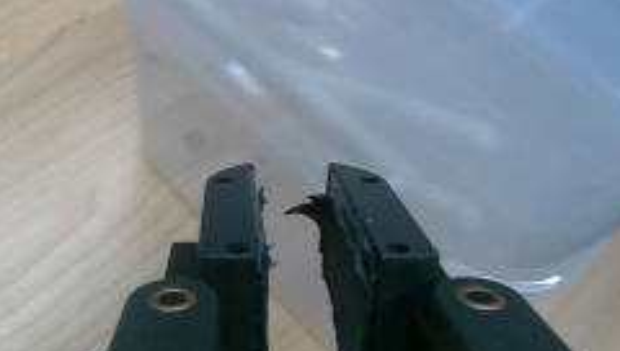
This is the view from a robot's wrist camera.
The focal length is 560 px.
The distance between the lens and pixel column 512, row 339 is 70 mm.
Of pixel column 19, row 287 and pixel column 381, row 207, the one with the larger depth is pixel column 19, row 287.
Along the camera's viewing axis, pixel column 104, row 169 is 273 mm out.
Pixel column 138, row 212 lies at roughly 264 mm from the camera.
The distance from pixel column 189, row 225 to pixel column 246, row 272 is 192 mm.
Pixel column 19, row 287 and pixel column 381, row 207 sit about 198 mm from each other.
